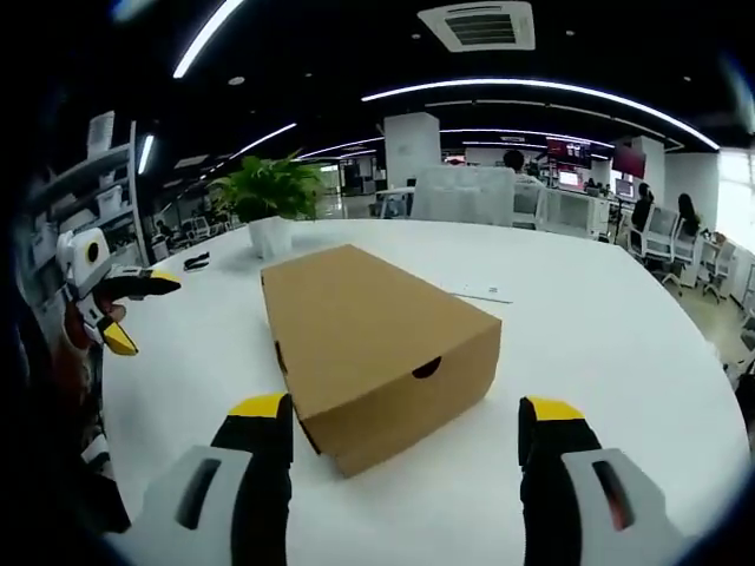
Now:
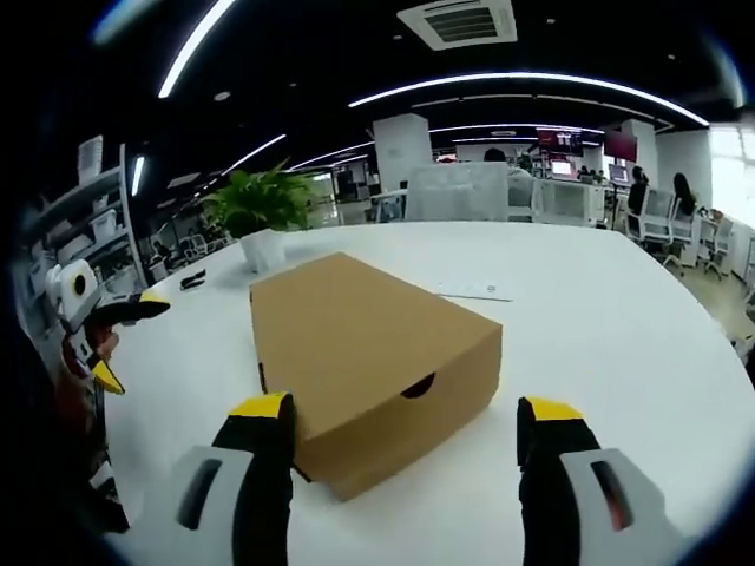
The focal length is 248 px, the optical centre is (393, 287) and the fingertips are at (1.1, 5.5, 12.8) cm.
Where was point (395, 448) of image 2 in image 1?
[397, 429]
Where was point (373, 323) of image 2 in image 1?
[382, 312]
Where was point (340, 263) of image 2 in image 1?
[349, 255]
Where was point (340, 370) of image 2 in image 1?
[350, 353]
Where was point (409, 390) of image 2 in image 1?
[417, 370]
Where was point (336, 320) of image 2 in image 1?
[347, 306]
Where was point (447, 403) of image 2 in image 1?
[445, 391]
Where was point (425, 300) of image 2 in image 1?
[430, 293]
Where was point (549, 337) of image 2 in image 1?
[544, 339]
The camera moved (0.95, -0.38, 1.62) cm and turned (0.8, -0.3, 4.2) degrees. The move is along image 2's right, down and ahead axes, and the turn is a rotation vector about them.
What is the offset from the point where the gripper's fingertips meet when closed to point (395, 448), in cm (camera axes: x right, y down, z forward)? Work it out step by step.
In image 1: (397, 429)
Lens distortion: too large to triangulate
Estimated depth ≈ 13.6 cm
Right of the camera ≈ 0.1 cm
Down from the camera ≈ 10.4 cm
From the fingertips = (right, down, depth) - fingertips = (0.1, 10.4, 13.6) - (1.1, 5.5, 12.8) = (-1.0, 4.9, 0.8) cm
Would the fingertips close on that exact spot? no
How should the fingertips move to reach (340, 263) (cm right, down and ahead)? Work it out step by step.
In image 1: (349, 255)
Lens distortion: small
Without the rotation = (349, 255) rotated by (-0.8, 0.3, -4.2) degrees = (348, 262)
Shift in x = 348 - 340 = 8 px, too small to triangulate
Estimated depth ≈ 33.8 cm
Right of the camera ≈ -7.4 cm
Down from the camera ≈ -3.4 cm
From the fingertips = (right, down, depth) - fingertips = (-7.4, -3.4, 33.8) - (1.1, 5.5, 12.8) = (-8.5, -8.9, 21.0) cm
Would the fingertips close on that exact spot? no
